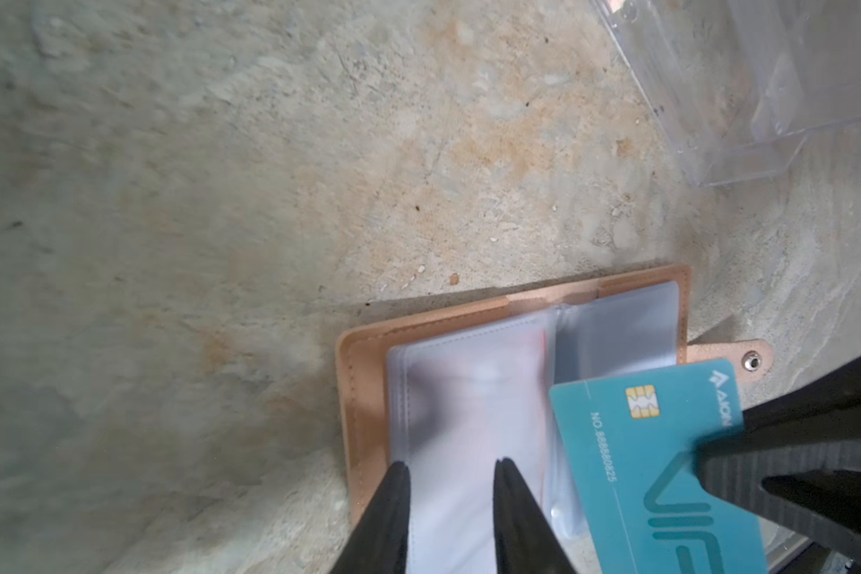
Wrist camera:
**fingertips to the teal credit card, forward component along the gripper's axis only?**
About 3.2cm.

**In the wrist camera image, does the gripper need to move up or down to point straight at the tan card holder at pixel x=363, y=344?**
Up.

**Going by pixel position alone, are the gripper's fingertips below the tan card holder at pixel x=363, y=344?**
Yes.

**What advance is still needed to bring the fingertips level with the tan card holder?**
About 2.6cm.

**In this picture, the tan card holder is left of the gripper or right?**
Left.

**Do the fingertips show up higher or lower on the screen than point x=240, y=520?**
Higher.

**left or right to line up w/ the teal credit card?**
Right.

